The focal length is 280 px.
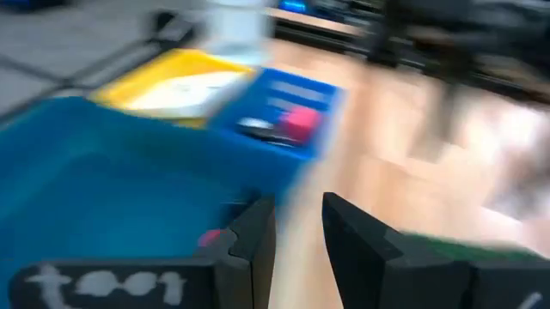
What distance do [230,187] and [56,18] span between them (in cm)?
327.4

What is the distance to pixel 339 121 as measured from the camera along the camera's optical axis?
0.418m

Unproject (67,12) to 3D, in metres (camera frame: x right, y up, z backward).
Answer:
(-2.025, 1.403, -2.665)

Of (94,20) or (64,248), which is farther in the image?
(94,20)

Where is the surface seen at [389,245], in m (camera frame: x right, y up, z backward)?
(0.026, -0.021, -0.065)

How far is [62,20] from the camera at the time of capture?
2528 mm

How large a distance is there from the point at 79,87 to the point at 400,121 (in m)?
2.088

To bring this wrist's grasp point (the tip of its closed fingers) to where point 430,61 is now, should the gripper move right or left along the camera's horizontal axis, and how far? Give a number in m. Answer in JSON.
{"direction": "right", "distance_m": 0.110}

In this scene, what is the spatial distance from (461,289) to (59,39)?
9.963 ft

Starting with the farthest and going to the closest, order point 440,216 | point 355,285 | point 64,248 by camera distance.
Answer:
point 440,216 → point 64,248 → point 355,285

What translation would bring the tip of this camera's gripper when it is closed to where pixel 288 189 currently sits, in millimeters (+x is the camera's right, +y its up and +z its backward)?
(1, -12, -164)

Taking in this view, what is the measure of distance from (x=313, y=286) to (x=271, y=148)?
12.7cm

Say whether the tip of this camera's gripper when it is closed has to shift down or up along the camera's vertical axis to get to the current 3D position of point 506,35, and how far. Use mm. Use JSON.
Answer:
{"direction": "up", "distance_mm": 95}

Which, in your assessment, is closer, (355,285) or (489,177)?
(355,285)

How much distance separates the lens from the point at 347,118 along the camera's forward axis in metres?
0.428

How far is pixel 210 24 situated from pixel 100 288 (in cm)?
57.4

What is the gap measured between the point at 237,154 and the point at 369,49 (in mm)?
453

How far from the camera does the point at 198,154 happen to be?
0.927 ft

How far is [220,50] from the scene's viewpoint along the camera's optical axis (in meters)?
0.523

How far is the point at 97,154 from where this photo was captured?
1.024 feet

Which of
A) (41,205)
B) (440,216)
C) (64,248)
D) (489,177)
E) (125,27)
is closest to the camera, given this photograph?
(64,248)

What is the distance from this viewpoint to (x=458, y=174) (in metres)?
0.361

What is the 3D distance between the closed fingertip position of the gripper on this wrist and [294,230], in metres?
0.175

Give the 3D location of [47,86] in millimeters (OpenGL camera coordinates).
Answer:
(-1493, 464, -1795)

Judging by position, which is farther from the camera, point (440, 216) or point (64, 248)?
point (440, 216)

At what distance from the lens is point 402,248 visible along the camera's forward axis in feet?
0.209

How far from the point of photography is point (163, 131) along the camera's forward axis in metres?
0.278
